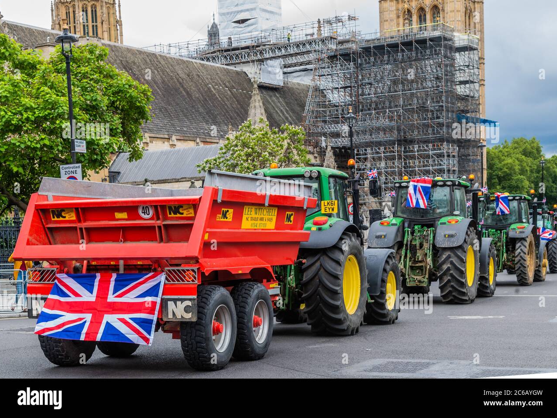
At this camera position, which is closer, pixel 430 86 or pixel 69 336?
pixel 69 336

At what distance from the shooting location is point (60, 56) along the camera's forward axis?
30609 mm

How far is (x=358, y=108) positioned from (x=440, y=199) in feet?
165

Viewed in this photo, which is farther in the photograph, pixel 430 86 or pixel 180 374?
pixel 430 86

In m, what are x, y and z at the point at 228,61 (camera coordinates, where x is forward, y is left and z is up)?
(79.45, 4.87, 14.34)

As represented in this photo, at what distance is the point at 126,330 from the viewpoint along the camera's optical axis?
8.93 m

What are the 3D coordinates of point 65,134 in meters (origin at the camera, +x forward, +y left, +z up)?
(27.80, 7.27, 2.55)

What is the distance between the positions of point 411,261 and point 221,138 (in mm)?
46233

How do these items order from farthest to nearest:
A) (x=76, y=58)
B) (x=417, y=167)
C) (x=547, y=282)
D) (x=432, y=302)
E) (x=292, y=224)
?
(x=417, y=167) → (x=76, y=58) → (x=547, y=282) → (x=432, y=302) → (x=292, y=224)

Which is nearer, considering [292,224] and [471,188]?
[292,224]

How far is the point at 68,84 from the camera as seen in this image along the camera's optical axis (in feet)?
69.8

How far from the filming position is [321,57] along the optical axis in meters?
71.6

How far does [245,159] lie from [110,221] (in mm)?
34026

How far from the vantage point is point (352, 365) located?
9358 mm

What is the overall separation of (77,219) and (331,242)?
12.7 feet

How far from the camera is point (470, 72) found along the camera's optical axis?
232 feet

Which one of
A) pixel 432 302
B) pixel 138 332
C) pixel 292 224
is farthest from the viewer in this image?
pixel 432 302

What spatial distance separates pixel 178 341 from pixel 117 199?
3.43 metres

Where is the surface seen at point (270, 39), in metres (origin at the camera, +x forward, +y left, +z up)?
(79.06, 0.81, 16.49)

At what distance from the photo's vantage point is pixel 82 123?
1089 inches

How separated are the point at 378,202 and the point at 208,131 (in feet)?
46.7

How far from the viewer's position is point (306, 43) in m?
75.0

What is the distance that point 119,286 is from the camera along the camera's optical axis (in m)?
9.06
